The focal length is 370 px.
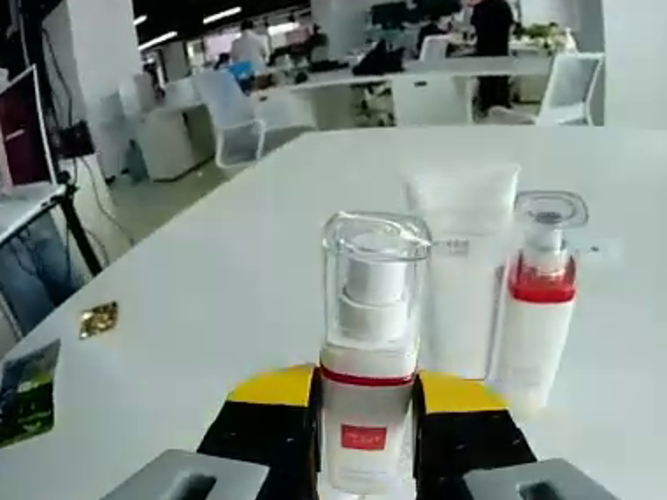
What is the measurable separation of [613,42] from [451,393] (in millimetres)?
2691

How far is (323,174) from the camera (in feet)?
2.450

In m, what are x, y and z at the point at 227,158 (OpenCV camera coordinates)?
(-0.596, -0.492, 1.962)

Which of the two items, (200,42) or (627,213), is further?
(200,42)

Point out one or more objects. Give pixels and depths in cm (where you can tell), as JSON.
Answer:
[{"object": "white tube", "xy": [464, 279], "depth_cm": 19.2}, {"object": "upright clear-capped pump bottle", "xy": [371, 350]}]

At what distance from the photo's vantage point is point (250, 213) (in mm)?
641

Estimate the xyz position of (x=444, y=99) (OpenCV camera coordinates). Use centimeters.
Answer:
(66.7, -90.2, 203.3)

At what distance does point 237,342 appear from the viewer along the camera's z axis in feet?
1.198

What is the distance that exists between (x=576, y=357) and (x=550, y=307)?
0.475 ft

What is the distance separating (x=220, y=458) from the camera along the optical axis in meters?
0.064

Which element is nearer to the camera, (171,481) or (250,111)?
(171,481)

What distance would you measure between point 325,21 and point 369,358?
227.74 inches

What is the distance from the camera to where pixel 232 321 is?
396 millimetres

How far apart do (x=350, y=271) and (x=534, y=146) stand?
2.505 ft

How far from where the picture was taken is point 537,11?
12.696 feet

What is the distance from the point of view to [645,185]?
461 mm

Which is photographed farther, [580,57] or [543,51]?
[543,51]

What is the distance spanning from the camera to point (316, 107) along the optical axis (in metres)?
2.700
